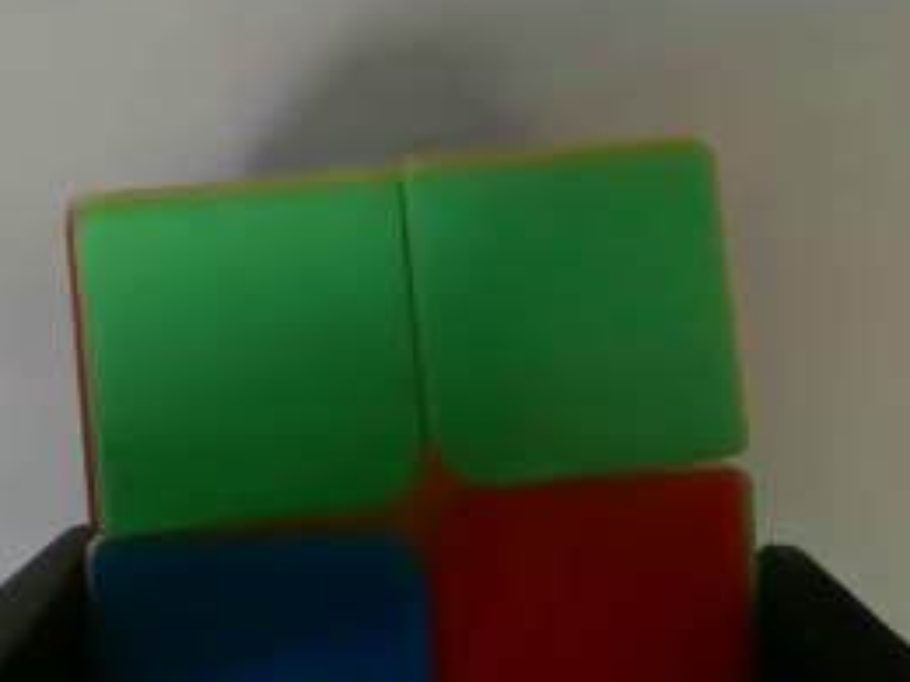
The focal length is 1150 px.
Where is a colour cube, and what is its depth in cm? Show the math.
Pixel: (421, 557)
Opposite edges: (93, 508), (736, 472)
Size in pixels = √((736 - 93)² + (508 - 472)²) = 644 px
Actual size ≈ 5.4 cm
Depth = focal length × actual size / size in pixels = 1150 × 5.4 / 644 = 9.6 cm
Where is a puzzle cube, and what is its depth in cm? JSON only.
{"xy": [257, 634], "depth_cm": 9.3}
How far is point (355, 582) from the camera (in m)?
0.09
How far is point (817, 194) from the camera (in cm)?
15.4
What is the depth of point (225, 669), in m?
0.09
